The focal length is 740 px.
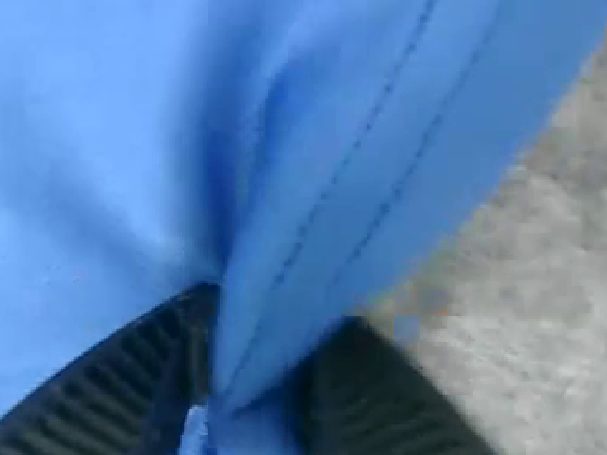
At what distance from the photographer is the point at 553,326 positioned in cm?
12.3

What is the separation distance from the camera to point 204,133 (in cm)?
12.2

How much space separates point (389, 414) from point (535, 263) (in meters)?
0.035

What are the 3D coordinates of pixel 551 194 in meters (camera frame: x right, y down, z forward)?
(0.037, -0.005, 0.111)

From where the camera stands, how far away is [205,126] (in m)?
0.121

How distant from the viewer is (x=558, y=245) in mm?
116

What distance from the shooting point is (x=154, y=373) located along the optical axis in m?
0.107

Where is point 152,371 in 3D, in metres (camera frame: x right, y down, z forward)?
(-0.022, 0.021, 0.107)

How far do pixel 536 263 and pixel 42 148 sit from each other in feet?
0.274

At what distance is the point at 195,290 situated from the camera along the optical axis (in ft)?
0.419

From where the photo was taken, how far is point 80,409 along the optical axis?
9.8 cm

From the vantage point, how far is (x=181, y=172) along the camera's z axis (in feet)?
0.410

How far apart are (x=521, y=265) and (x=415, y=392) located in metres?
0.028

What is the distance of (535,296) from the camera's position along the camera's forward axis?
12.0 centimetres

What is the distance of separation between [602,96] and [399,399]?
5.1 centimetres

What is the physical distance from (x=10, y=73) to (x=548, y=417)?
4.26 inches

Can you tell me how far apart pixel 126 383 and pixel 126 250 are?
0.034 m

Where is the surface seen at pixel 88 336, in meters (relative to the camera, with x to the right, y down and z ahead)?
(-0.040, 0.020, 0.140)
